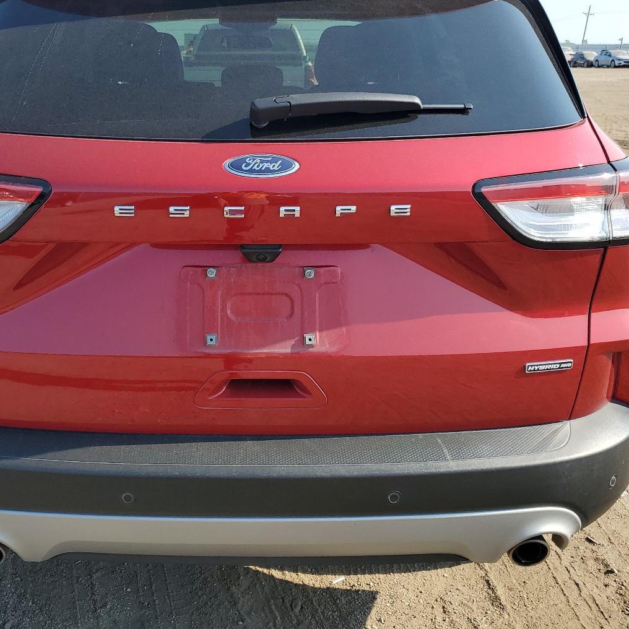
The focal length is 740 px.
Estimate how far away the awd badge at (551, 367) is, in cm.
140.5
